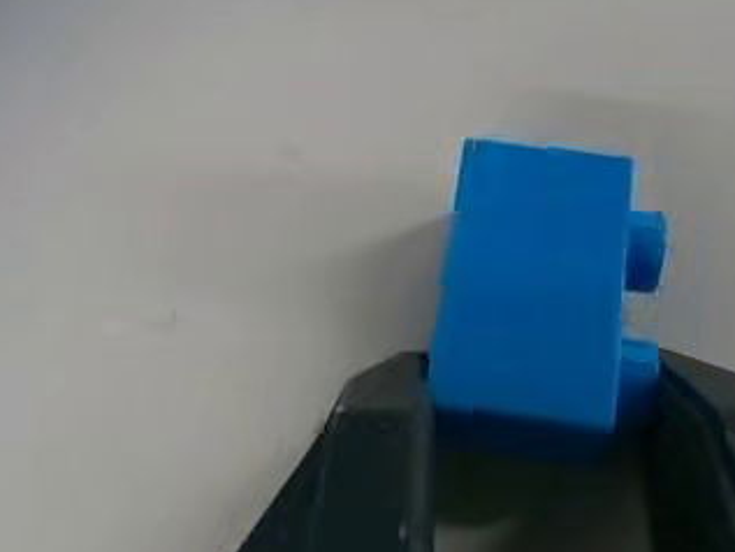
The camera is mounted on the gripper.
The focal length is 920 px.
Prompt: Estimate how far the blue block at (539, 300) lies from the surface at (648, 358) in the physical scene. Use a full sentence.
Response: Going straight from the surface at (648, 358) to the blue block at (539, 300) covers 12mm.

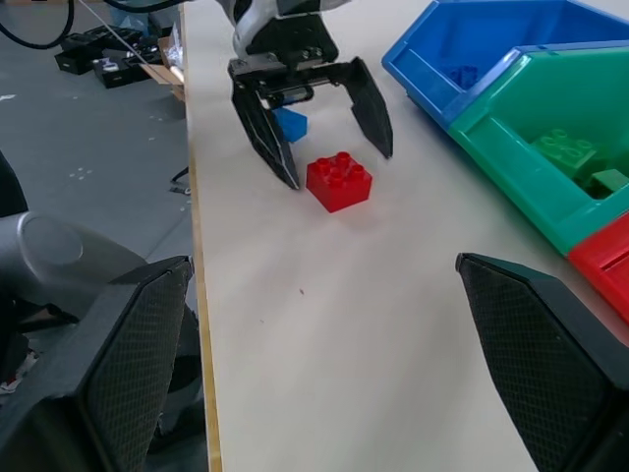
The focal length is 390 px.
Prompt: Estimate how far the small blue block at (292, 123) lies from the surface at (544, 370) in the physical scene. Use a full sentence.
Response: Going straight from the surface at (544, 370) to the small blue block at (292, 123) covers 249mm.

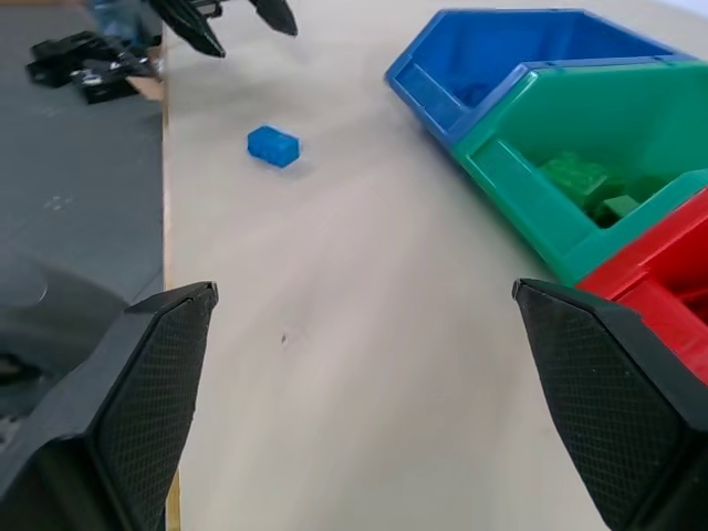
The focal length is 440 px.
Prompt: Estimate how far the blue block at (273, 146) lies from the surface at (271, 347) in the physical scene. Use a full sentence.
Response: Going straight from the surface at (271, 347) to the blue block at (273, 146) covers 146mm.

